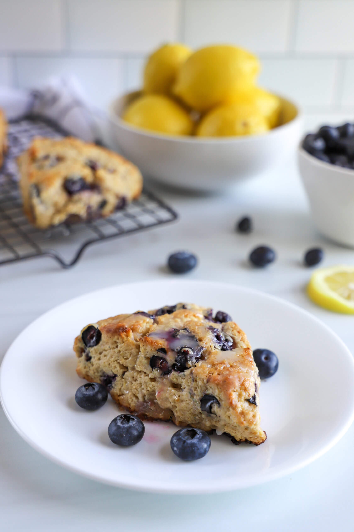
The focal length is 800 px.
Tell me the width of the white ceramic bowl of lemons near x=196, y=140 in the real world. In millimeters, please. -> 142
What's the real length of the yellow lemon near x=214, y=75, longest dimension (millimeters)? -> 66
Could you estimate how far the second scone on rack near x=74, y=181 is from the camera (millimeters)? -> 534
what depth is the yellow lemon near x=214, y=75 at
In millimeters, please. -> 587
